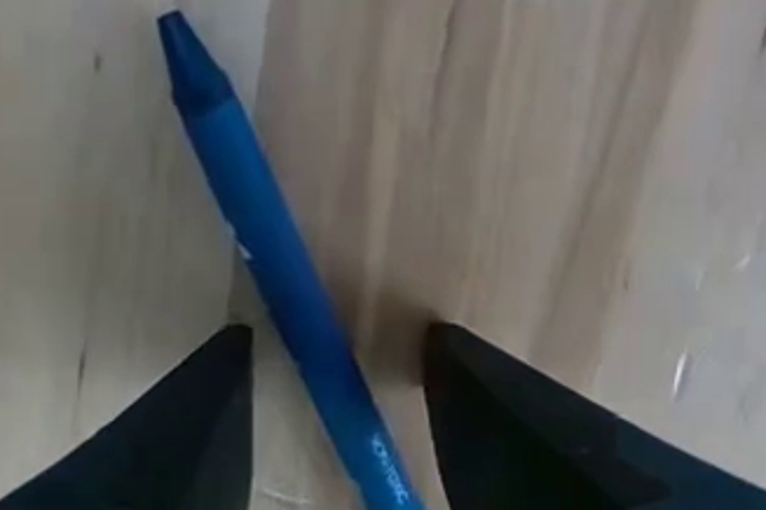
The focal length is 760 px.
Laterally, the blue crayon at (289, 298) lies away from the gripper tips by 0.9 centimetres left.
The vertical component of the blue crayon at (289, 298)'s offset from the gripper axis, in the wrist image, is 1.1 centimetres up.
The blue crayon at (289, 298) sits 10.2 centimetres from the camera.
